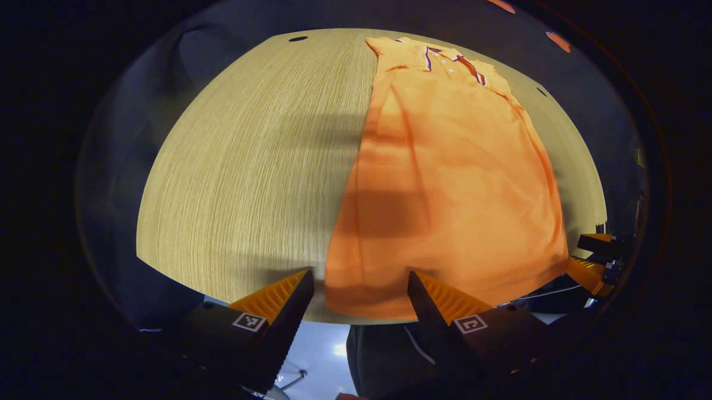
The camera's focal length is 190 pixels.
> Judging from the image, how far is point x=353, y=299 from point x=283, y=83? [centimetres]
Around 33.9 cm.
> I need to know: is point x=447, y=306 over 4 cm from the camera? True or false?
True.
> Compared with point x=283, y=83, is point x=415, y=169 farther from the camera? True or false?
False.
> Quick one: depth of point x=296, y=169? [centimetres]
Around 18.5 cm.
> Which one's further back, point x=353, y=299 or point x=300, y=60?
Point x=300, y=60.
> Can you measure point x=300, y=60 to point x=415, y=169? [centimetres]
Around 33.0 cm.
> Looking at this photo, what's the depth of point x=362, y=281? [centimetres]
Around 14.8 cm.
